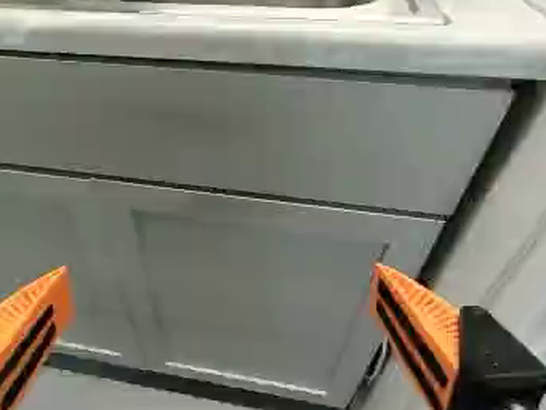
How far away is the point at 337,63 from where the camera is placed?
36.5 cm

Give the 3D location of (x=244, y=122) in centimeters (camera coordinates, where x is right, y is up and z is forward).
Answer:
(-3.2, 8.8, 41.1)

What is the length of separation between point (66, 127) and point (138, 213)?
14.4 cm

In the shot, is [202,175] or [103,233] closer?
[202,175]

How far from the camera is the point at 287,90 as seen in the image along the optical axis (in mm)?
386

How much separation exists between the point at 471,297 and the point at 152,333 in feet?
1.748

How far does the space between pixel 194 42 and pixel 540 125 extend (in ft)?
1.065

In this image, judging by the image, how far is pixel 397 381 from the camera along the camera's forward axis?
648 mm

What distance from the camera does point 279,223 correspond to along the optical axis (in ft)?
1.615

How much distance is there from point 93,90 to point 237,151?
0.570ft

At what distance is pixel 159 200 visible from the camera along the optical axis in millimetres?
486

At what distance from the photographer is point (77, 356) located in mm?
823

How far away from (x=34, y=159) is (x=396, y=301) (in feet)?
1.573

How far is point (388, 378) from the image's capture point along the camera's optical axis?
0.684 meters

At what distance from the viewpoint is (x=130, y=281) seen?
0.599 m

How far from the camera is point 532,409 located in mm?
125

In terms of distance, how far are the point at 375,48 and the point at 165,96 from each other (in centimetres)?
21.1

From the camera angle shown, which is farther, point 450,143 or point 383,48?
point 450,143

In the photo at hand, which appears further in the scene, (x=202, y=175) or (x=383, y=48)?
(x=202, y=175)

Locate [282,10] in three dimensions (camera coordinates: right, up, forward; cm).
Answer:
(0.9, 19.5, 38.6)

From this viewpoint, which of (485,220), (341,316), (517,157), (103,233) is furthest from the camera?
(341,316)

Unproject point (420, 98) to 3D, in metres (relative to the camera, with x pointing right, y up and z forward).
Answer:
(0.137, 0.100, 0.383)

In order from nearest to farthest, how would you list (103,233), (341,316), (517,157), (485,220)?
(517,157) → (485,220) → (103,233) → (341,316)
